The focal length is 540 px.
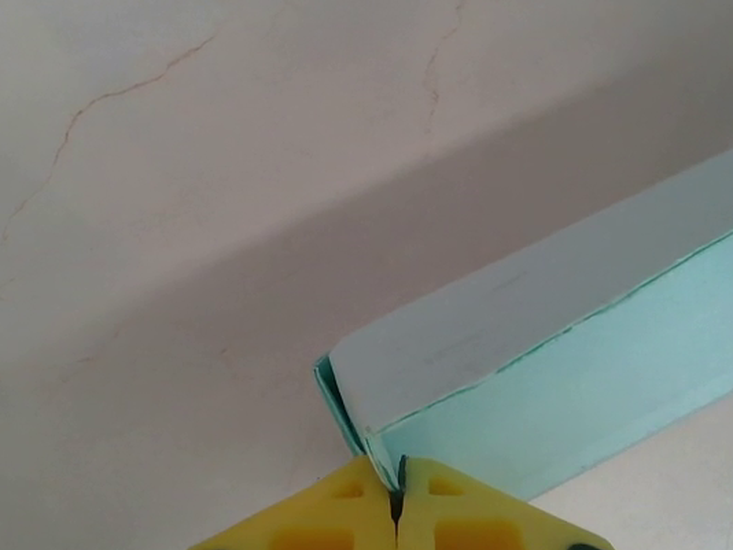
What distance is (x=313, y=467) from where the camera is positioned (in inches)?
7.64

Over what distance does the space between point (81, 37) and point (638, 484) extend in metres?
0.304

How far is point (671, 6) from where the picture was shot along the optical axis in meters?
0.258

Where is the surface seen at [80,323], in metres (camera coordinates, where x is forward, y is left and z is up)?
(0.213, 0.111, -0.019)

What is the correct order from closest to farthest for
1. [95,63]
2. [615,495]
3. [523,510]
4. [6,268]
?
[523,510]
[615,495]
[6,268]
[95,63]

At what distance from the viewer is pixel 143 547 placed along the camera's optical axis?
0.187 m

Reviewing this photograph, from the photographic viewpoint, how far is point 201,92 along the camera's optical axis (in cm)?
24.6

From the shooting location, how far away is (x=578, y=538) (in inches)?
2.50

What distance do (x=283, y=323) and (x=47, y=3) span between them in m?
0.196

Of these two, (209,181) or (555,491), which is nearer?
(555,491)

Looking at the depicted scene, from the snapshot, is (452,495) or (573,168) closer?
(452,495)

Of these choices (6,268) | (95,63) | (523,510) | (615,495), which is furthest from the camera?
(95,63)

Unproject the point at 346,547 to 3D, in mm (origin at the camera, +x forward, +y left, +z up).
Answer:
(72, 3, -37)

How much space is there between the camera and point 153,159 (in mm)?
236

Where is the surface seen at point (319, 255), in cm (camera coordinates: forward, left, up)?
(22.0, 1.9, 0.8)

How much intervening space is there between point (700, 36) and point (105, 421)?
1.021ft

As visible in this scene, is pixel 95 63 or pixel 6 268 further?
pixel 95 63

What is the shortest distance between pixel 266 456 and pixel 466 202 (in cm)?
12.8

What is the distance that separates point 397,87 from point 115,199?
0.131 m

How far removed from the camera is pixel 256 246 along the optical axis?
22.2 cm

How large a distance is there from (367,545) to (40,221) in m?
0.216

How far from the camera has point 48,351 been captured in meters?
0.210

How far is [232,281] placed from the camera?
217 millimetres
